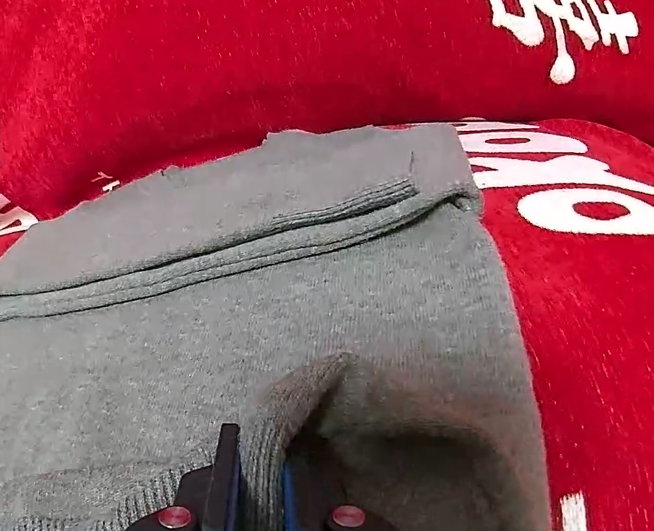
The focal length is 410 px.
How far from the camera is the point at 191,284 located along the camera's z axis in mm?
213

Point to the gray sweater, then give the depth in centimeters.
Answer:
(202, 347), 17.2 centimeters

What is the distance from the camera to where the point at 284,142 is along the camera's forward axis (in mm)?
382

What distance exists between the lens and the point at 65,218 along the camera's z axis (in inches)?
14.49

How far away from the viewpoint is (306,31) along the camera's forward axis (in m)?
0.345

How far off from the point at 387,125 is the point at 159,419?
0.368 m

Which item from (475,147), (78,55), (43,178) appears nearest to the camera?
(475,147)

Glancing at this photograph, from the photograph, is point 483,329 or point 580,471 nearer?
point 580,471

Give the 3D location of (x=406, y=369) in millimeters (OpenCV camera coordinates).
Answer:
(29, 36, 141)

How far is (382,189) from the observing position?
0.206 metres

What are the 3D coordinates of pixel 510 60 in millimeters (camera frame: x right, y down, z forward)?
(183, -203, 335)

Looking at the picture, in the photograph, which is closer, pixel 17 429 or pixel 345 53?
pixel 17 429

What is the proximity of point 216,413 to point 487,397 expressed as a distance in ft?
0.319

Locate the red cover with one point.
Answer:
(636, 347)

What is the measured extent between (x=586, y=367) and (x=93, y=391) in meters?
0.215

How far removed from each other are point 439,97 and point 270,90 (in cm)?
16.6

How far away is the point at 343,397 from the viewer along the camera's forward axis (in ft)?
0.405

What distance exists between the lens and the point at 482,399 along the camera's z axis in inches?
4.85

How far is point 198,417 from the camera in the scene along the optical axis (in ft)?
0.462
